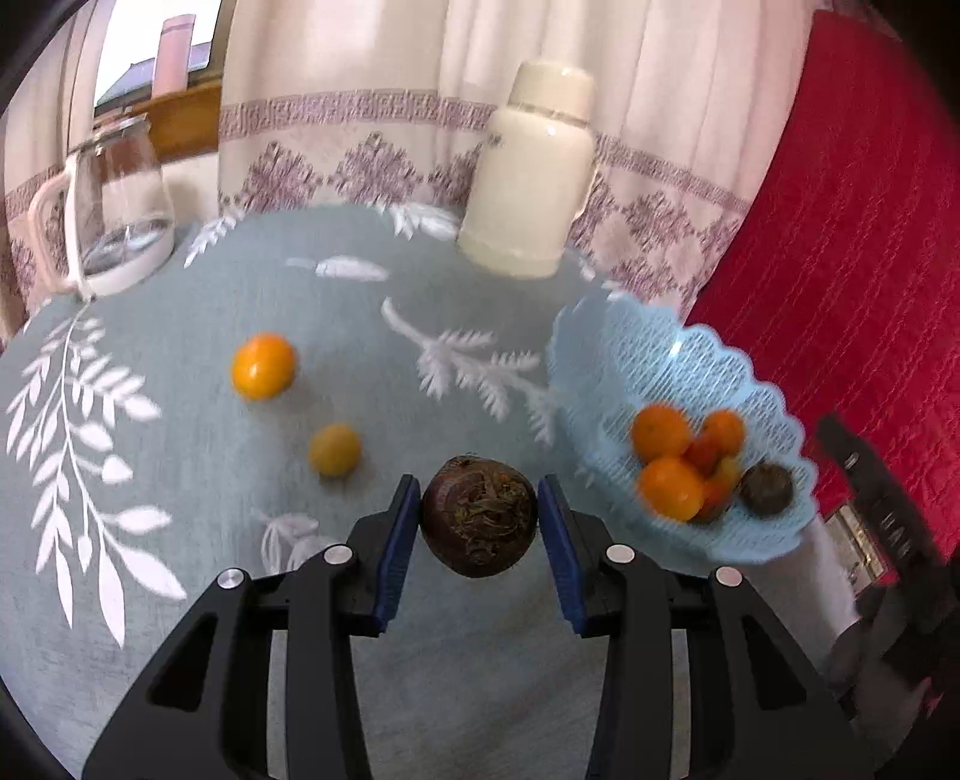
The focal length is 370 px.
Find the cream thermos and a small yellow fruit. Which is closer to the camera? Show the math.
Cream thermos: pixel (531, 167), depth: about 31.5 cm
Small yellow fruit: pixel (334, 450), depth: about 17.0 cm
Comparison: 17.0 < 31.5
Answer: small yellow fruit
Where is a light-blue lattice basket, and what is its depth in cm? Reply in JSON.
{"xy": [671, 366], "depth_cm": 27.9}
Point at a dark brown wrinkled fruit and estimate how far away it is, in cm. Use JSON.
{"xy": [479, 515], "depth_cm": 10.1}
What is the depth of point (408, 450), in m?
0.20
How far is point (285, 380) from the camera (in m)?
0.20
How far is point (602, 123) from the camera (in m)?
0.47
